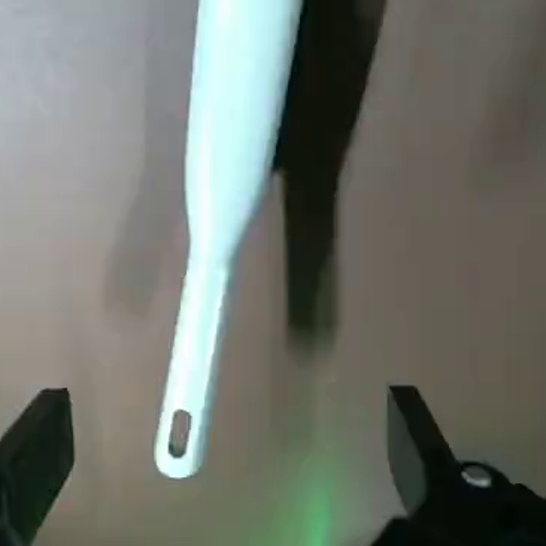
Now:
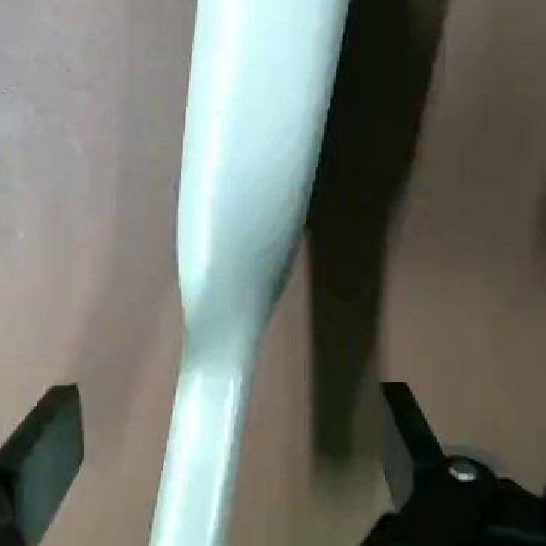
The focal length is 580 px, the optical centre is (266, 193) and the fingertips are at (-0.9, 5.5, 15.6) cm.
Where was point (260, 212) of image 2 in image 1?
[236, 189]
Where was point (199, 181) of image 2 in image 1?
[197, 160]
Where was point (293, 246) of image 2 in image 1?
[260, 199]
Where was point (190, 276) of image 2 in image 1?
[194, 213]
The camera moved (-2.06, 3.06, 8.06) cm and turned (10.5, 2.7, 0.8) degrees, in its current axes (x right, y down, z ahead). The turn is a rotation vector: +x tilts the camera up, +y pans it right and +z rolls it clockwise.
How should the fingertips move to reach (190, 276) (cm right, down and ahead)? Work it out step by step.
In image 1: (194, 213)
Lens distortion: small
Corrected for the turn = (194, 213) rotated by (-10.5, -2.7, -0.8) degrees = (165, 323)
Parallax in y = 323 - 276 = 47 px
Pixels from centre = 323 - 193 = 130 px
Depth = (focal length × move down - pixels from centre × move ahead) / parallax = (580 × 3.06 - 130 × 8.06) / 47 = (1774.8 - 1047.8) / 47 = 727 / 47 = 15.5 cm
Right of the camera = (x - centre x) × depth / focal length = (190 - 266) × 15.5 / 580 = -2.0 cm
Down from the camera = (y - centre y) × depth / focal length = (276 - 193) × 15.5 / 580 = 2.2 cm
From the fingertips = (right, down, depth) - fingertips = (-2.0, 2.2, 15.5) - (-0.9, 5.5, 15.6) = (-1.1, -3.3, -0.1) cm
If I closed now, would that point be between the fingertips? no
